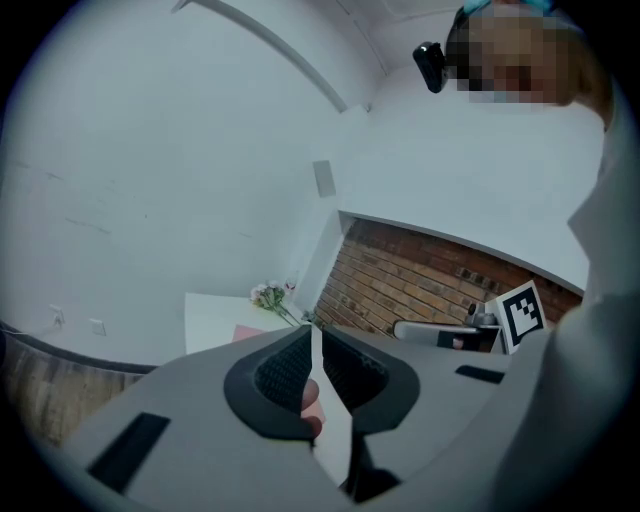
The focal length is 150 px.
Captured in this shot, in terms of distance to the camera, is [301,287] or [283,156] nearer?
[283,156]

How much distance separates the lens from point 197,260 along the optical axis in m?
0.608

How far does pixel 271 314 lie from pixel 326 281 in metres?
0.456

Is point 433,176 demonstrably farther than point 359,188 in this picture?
No

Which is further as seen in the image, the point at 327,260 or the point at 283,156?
the point at 327,260

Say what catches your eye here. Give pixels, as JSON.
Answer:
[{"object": "folder", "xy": [245, 334]}]

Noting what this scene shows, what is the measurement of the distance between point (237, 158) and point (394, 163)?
2.716ft

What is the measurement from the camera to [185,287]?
590mm

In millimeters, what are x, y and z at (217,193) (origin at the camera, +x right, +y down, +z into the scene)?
(-463, -278, 590)

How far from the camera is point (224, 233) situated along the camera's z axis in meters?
0.667

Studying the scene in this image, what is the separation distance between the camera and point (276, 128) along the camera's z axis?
64.5 centimetres

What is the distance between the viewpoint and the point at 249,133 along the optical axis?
57.5 cm

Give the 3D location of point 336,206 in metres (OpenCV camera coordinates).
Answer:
(0.110, -0.298, 0.914)

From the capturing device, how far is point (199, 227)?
1.905ft

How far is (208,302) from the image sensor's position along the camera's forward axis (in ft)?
1.868

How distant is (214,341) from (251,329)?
0.436ft

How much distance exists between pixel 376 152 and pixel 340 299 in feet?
3.197

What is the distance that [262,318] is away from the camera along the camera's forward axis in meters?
0.650
